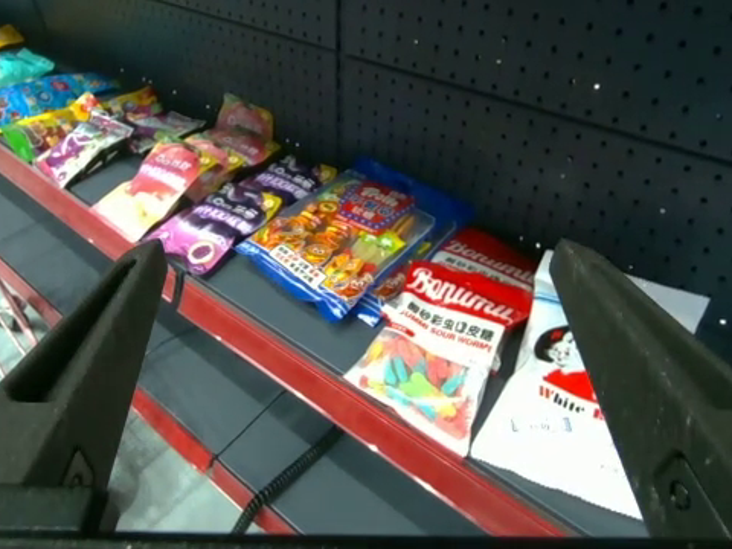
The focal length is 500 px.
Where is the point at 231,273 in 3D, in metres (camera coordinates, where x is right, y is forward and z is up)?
(-0.157, 0.573, 0.000)

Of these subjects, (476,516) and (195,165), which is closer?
(476,516)

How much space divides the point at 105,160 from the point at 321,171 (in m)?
0.34

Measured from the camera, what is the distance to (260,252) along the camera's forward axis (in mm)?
562

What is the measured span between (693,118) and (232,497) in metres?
0.81

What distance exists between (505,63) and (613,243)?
0.742 feet

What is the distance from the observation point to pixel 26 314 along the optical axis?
1119 millimetres

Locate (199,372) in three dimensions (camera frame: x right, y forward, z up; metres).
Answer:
(-0.322, 0.945, -0.191)

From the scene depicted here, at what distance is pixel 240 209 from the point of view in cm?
65.3

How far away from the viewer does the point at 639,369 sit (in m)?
0.10

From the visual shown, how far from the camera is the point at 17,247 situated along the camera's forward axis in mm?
1188

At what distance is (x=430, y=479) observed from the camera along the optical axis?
0.45 metres

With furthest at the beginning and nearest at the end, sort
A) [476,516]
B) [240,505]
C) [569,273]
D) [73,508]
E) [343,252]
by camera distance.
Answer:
[240,505]
[343,252]
[476,516]
[569,273]
[73,508]

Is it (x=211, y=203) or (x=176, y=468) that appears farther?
(x=176, y=468)

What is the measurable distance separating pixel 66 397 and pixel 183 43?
865 mm

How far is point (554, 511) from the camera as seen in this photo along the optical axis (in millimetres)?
410

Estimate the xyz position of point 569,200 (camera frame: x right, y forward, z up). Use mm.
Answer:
(222, 573, 81)

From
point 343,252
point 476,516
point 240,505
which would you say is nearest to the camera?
point 476,516

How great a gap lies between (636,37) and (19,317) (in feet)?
3.90

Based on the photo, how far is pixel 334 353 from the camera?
0.51 meters

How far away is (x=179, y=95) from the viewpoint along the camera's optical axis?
2.905 feet

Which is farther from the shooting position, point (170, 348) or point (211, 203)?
point (170, 348)

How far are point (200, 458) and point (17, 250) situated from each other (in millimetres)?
769
